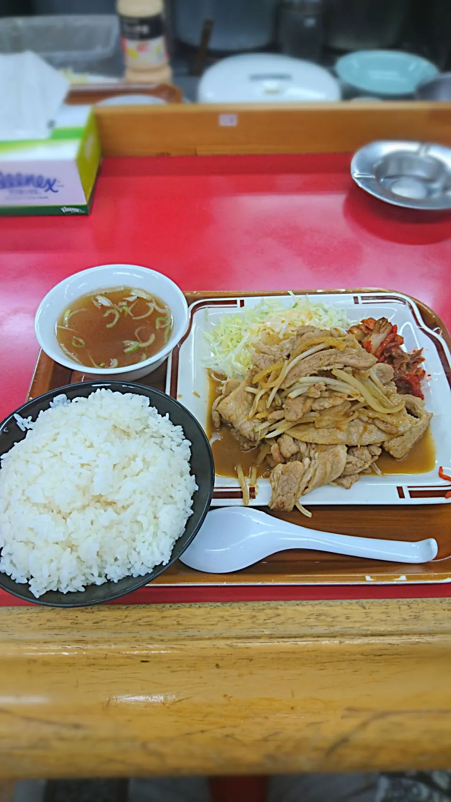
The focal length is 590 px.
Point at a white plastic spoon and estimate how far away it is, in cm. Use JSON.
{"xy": [274, 536], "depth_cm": 35.9}
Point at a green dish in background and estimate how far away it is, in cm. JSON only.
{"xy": [384, 71], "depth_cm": 98.5}
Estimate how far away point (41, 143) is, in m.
0.530
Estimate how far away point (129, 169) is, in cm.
62.5
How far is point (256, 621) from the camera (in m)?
0.332
